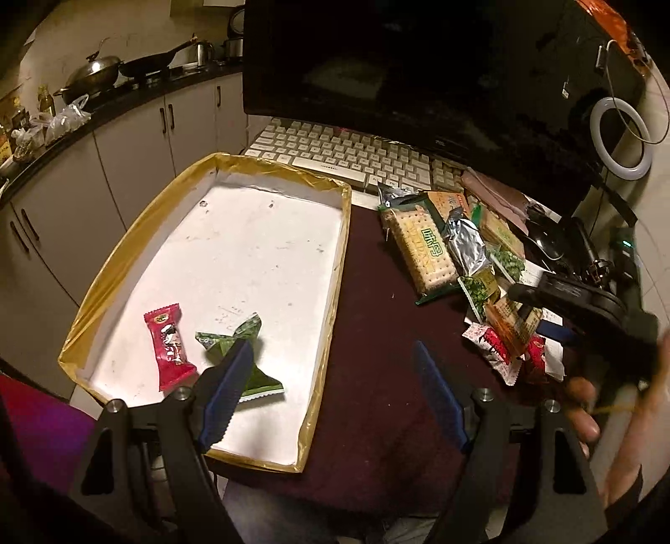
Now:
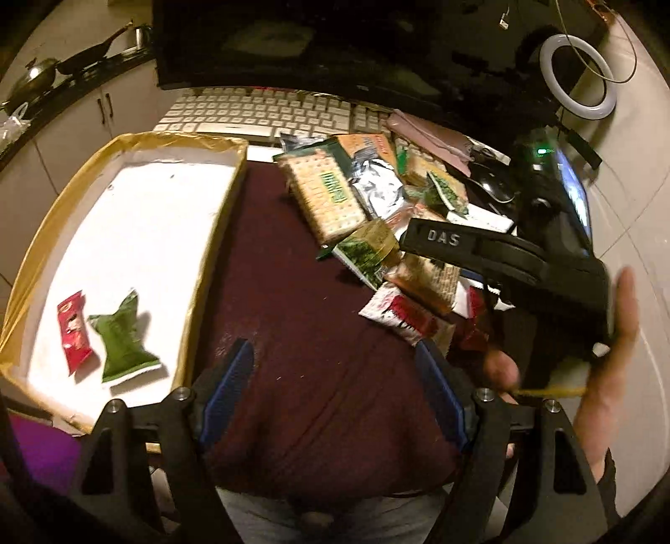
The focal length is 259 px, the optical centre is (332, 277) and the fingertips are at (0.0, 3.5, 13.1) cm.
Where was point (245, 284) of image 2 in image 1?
[357, 320]
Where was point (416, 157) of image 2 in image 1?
[488, 215]
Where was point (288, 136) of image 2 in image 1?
[383, 186]
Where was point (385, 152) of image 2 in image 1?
[465, 211]
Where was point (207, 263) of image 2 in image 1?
[335, 299]
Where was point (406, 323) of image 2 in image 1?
[494, 349]
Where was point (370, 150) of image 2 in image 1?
[458, 210]
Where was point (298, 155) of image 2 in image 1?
[402, 210]
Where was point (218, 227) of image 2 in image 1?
[341, 265]
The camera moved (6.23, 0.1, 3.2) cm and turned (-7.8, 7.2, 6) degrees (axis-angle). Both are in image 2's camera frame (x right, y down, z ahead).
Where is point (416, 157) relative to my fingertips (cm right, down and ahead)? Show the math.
Match in image 1: (488, 215)
Lens distortion: too large to triangulate
Estimated depth: about 28.2 cm
Right of the camera: about 10.4 cm
Down from the camera: about -14.9 cm
Offset = (right, down, depth) - fingertips = (10.4, -14.9, 28.2) - (0.0, 3.5, 13.1) = (10.4, -18.4, 15.1) cm
Between the fingers? no
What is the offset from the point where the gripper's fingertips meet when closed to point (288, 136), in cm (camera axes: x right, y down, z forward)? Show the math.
Match in image 1: (383, 186)
Lens distortion: too large to triangulate
Estimated depth: about 26.2 cm
Right of the camera: about -5.1 cm
Down from the camera: about -16.2 cm
Offset = (right, down, depth) - fingertips = (-5.1, -16.2, 26.2) - (0.0, 3.5, 13.1) = (-5.1, -19.7, 13.1) cm
Between the fingers? no
